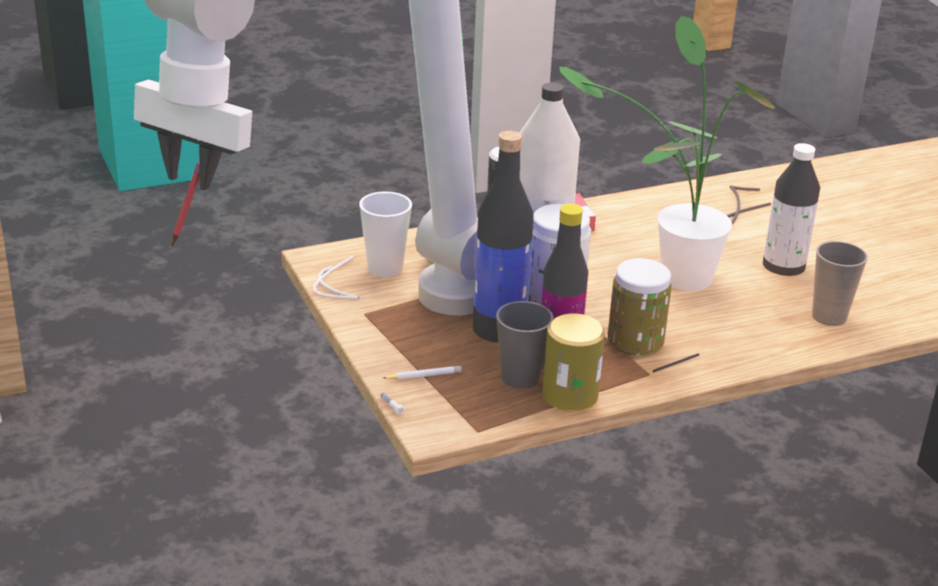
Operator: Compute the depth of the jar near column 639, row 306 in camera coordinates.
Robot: The jar near column 639, row 306 sits about 1.94 m away.
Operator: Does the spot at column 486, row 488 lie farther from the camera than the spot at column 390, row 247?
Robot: yes
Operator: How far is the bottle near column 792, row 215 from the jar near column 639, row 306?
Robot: Approximately 0.35 m.
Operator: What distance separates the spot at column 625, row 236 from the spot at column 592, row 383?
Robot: Just about 0.49 m.
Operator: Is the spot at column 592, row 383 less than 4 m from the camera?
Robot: yes
